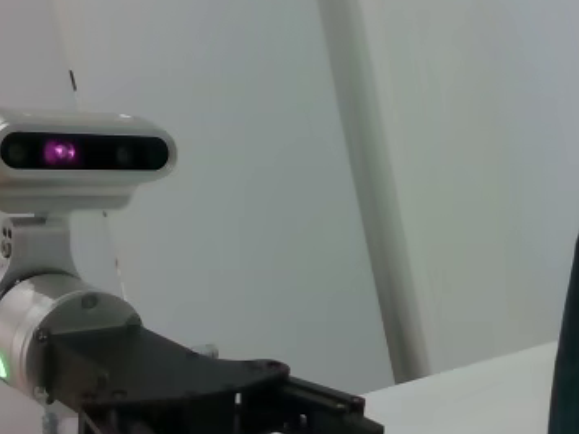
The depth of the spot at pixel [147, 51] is 1.35 meters.
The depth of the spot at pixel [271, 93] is 1.35 meters.
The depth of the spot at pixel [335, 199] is 1.37 meters.
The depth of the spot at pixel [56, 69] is 1.36 meters.
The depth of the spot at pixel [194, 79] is 1.35 meters.
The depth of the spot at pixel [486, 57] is 0.99 meters.
